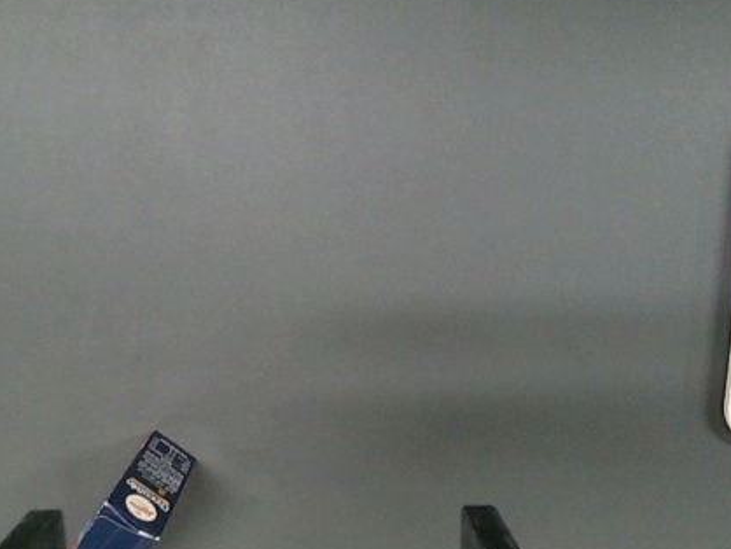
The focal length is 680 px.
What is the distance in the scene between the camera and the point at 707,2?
1.643 feet

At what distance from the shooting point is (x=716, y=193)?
1.736 feet

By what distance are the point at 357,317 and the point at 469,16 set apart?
23.2cm

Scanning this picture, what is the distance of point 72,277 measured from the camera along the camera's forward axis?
498 mm

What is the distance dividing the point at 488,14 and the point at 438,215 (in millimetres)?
145

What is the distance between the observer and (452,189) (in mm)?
511

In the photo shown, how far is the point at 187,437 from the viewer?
0.529m

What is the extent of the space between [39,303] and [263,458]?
21.4cm

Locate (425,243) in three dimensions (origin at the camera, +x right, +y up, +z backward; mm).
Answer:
(44, 23, -516)

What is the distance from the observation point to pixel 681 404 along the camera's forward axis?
1.834ft

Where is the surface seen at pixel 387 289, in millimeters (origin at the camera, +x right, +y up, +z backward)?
(16, -12, -521)

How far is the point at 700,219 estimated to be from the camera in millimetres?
531

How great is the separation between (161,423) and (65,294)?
0.126 m

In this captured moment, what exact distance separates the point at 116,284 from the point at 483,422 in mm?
307

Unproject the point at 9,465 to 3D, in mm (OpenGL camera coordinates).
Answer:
(-289, -155, -522)

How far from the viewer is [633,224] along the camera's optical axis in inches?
20.82

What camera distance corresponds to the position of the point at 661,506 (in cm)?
57.6

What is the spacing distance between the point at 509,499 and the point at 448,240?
0.731ft
